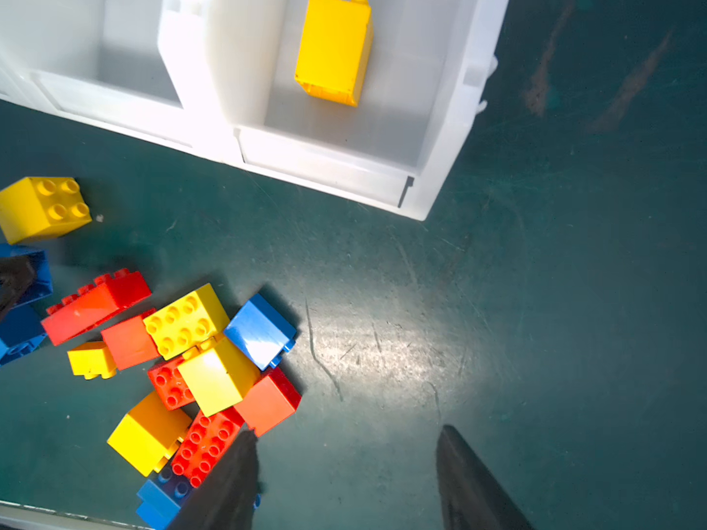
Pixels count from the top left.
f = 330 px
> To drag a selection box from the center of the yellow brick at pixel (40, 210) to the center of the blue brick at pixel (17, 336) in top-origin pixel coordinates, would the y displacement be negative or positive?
Positive.
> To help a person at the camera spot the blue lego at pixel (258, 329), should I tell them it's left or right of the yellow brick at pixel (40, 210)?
Right.
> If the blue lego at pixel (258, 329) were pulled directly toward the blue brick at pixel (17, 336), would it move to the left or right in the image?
Left.
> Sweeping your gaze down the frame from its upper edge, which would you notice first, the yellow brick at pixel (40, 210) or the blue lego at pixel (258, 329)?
The yellow brick.
